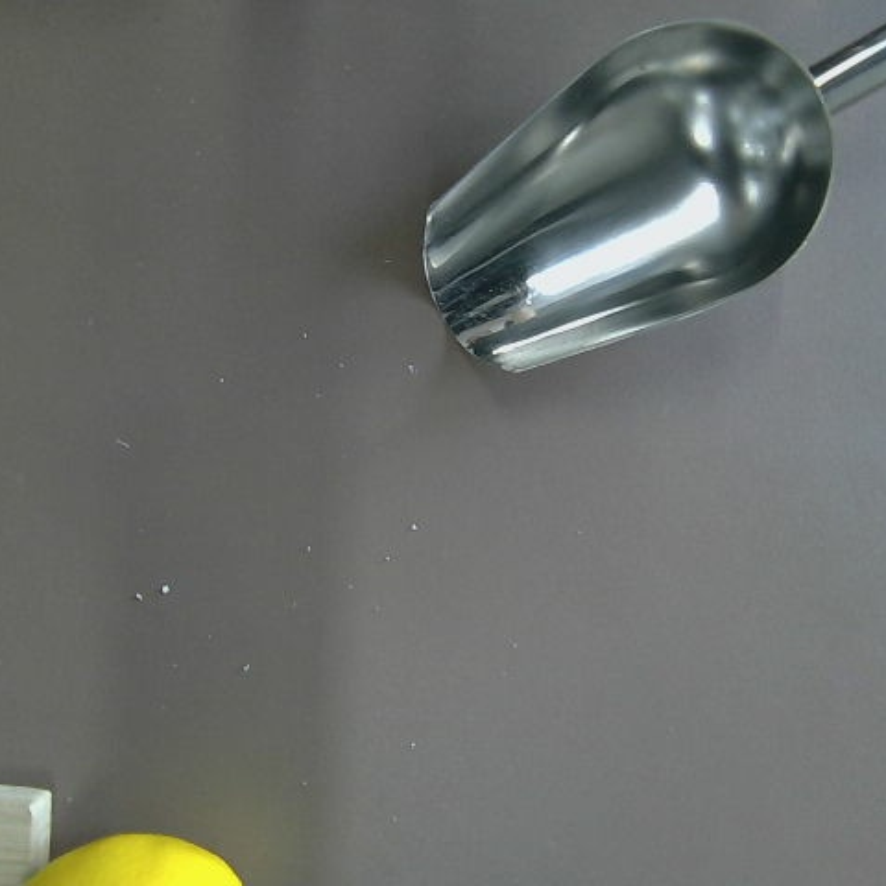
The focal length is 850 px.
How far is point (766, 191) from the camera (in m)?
0.307
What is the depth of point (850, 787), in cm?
34.1
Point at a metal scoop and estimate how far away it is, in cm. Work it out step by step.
Location: (635, 183)
Endpoints: (628, 39), (800, 244)
Size in the image = √((800 - 628)² + (244 - 39)²) = 268 px
True size ≈ 9.4 cm
Depth = focal length · true size / size in the image = 850 · 9.4 / 268 = 29.8 cm
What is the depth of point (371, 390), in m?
0.341
